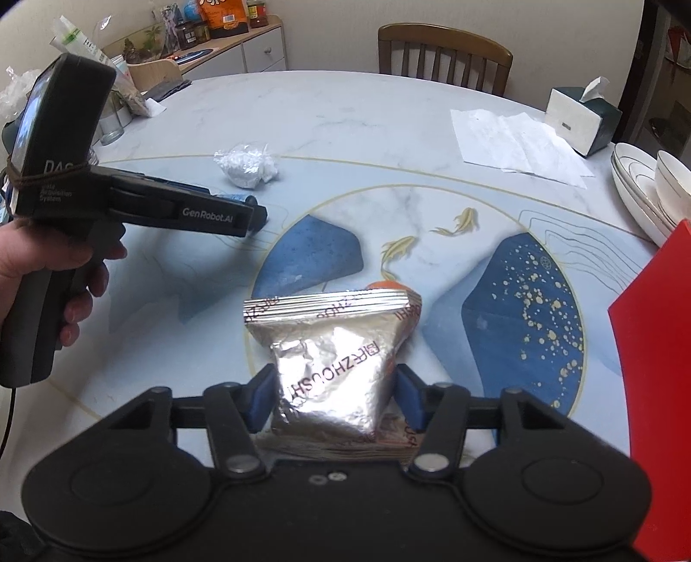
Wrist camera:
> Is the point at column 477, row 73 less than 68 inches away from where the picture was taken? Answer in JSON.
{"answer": true}
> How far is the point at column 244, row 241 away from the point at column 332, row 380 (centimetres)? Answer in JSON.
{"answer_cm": 16.4}
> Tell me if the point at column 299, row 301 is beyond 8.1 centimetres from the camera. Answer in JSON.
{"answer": true}
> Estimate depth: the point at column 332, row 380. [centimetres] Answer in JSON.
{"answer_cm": 12.8}
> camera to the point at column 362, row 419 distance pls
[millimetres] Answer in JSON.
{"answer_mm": 120}
